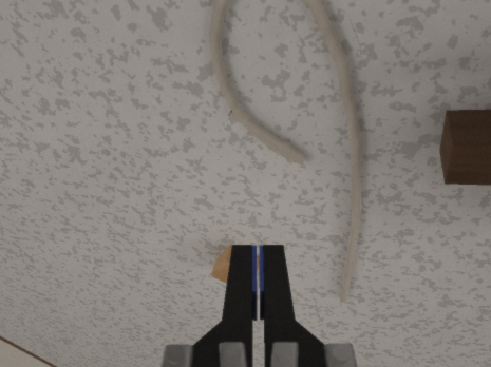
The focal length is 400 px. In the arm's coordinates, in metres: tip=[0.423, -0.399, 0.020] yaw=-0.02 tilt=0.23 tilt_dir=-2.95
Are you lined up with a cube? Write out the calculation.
Cube: at (478, 147)
Where the gripper would land: (294, 115)
Error right in the picture ≈ 0.079 m
Error up in the picture ≈ 0.015 m, ignoring height (the point only appears below the landing spot because of the viewpoint)
Picture right, in the arm's axes = (cos(yaw), sin(yaw)) = (cos(-0.02), sin(-0.02)) = (1.000, -0.020)
Picture up, in the arm's axes = (-sin(yaw), cos(yaw)) = (0.020, 1.000)
Move = error right · picture right + error up · picture up = 0.079 · (1.000, -0.020) + 0.015 · (0.020, 1.000) = (0.079, 0.013) m
Target = tip + move = (0.423, -0.399) + (0.079, 0.013) = (0.502, -0.386) m
Distance to move = √(0.079² + 0.013²) = 0.080 m
Lined up (within 0.02 m)? 0.080 ≥ 0.02, so no
